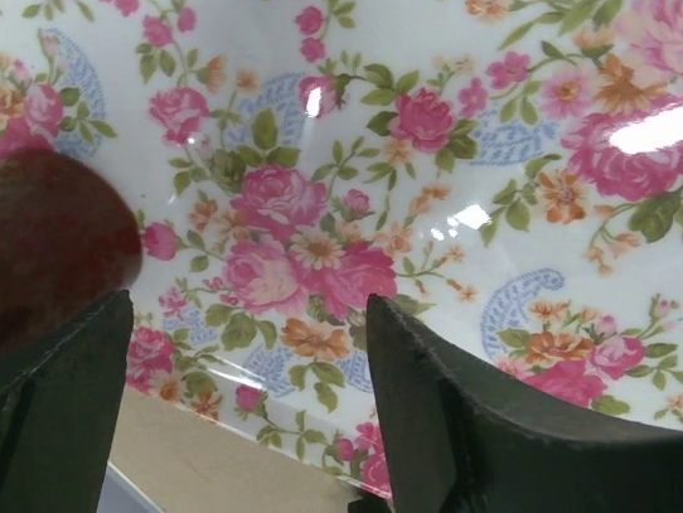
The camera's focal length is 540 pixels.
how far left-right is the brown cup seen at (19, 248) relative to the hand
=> left by 6.7 cm
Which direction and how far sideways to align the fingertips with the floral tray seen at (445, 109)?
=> right by 5.4 cm
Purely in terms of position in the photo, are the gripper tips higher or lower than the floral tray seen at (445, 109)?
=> lower
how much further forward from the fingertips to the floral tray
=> approximately 3.8 cm
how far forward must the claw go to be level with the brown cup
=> approximately 1.6 cm
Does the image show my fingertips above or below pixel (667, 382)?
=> above
